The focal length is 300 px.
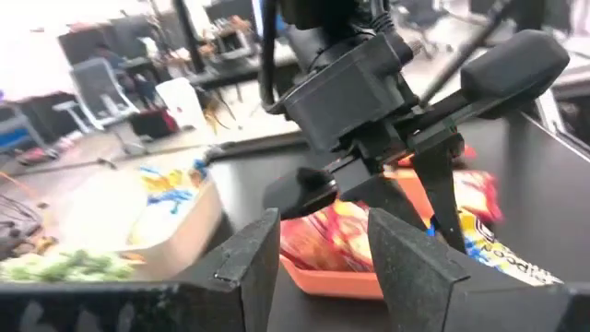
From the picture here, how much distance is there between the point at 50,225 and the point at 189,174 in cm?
283.5

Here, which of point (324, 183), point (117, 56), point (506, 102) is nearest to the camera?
point (506, 102)

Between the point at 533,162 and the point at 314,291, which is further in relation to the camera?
the point at 533,162

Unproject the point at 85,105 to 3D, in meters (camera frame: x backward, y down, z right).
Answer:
(-3.139, -0.670, -2.254)

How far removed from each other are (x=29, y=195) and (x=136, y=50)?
6.820 feet

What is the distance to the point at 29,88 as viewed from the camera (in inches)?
165.17

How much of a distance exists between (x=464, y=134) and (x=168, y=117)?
12.488 ft

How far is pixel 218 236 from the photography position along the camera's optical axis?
1.645 feet

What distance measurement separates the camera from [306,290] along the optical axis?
347 mm

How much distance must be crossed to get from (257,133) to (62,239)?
7.677ft

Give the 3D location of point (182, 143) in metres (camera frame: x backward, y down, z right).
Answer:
(-3.486, -0.296, -1.340)

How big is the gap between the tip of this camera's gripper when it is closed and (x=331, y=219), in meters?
0.247

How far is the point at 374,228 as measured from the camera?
0.097m

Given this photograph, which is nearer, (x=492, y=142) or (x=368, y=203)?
(x=368, y=203)

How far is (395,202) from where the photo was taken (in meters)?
0.197

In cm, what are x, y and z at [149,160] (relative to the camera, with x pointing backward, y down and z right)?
(-330.8, -9.7, -164.4)

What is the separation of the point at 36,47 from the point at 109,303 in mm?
5670

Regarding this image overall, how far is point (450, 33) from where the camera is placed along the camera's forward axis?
435.7 centimetres

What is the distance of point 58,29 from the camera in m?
4.074

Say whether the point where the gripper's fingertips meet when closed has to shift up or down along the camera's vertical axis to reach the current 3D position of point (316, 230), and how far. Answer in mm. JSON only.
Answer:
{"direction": "down", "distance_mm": 52}

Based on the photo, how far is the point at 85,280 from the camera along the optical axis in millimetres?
303

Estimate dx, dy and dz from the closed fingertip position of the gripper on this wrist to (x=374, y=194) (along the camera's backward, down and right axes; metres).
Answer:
(-0.086, -0.002, 0.040)

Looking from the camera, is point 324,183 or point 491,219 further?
point 491,219

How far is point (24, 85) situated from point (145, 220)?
5.270 metres

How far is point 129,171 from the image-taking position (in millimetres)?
3131

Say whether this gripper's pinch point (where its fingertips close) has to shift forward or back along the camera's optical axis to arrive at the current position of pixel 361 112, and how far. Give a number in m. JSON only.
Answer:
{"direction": "forward", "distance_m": 0.034}

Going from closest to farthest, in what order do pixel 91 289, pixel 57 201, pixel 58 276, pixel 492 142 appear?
pixel 91 289, pixel 58 276, pixel 492 142, pixel 57 201
